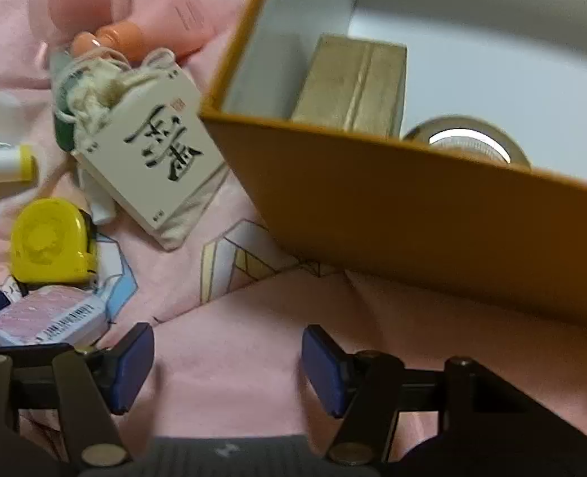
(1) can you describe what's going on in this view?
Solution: a gripper with two dark fingers is over a pink cloth, with an open box on the right holding a couple of items. a mix of small things is scattered on the cloth to the left, including a pouch with dark writing on it and a rounded plastic object. nothing seems to be held between the fingers.
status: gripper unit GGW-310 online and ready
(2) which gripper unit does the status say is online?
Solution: GGW-310
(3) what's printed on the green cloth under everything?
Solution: the cloth is pink, not green
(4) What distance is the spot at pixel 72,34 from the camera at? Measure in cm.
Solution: 22.2 centimeters
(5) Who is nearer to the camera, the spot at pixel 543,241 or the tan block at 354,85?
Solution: the spot at pixel 543,241
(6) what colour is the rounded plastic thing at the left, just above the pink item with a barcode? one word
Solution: yellow
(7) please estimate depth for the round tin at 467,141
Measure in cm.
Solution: 19.0 centimeters
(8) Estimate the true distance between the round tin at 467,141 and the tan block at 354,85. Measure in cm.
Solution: 6.2 centimeters
